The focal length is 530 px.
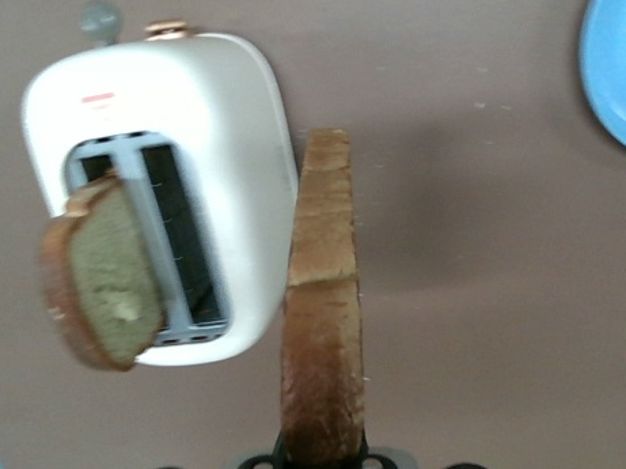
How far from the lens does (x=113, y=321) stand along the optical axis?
1.052ft

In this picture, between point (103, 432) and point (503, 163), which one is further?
point (103, 432)

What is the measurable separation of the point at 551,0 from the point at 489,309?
0.285 metres

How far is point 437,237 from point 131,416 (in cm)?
41.4

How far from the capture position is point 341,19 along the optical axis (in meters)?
0.435

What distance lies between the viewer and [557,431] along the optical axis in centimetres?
55.3

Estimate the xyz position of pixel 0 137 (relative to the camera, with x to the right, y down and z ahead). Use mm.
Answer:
(-295, -92, 521)

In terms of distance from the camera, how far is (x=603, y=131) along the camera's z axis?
43.3cm

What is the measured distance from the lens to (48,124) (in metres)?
0.332

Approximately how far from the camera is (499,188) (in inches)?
18.36

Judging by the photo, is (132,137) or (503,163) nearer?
(132,137)

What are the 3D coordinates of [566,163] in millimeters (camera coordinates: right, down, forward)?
(226, -63, 448)

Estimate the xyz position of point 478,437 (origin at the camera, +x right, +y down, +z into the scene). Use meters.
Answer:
(0.184, 0.224, 0.571)

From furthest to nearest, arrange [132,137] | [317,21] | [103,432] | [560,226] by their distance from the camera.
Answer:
[103,432] > [560,226] > [317,21] > [132,137]

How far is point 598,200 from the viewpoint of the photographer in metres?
0.456

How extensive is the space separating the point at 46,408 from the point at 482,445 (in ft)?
1.660

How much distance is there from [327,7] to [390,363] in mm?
353

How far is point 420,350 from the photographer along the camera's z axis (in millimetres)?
541

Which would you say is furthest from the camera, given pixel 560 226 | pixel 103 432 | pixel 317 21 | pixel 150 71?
pixel 103 432

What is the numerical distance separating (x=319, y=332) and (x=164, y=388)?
0.547m

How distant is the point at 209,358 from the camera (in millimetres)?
382

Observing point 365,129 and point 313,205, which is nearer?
point 313,205

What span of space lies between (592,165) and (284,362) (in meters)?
0.431
